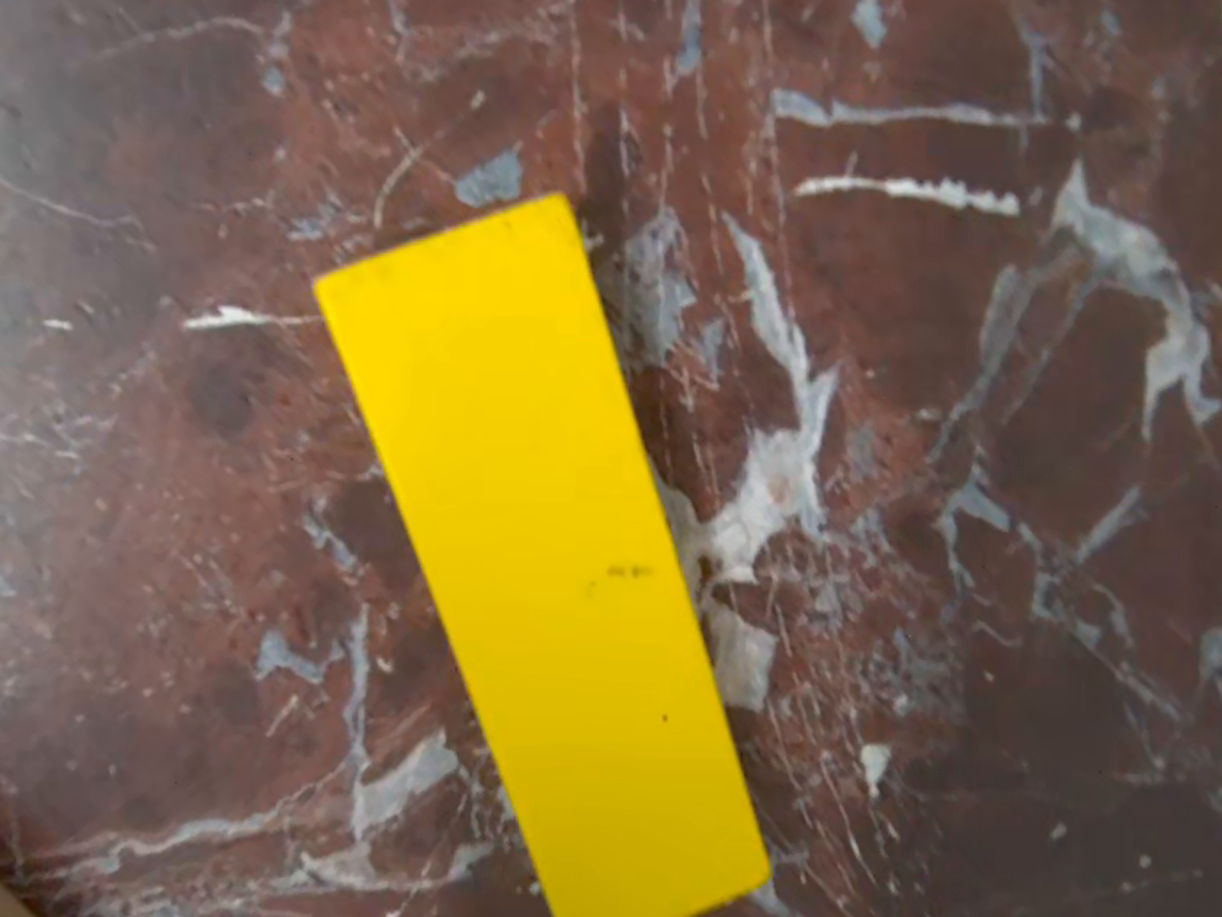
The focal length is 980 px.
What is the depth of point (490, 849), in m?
0.144
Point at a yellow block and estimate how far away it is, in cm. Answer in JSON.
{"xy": [470, 329], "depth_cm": 11.0}
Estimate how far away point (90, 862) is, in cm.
13.4
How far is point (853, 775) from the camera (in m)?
0.153
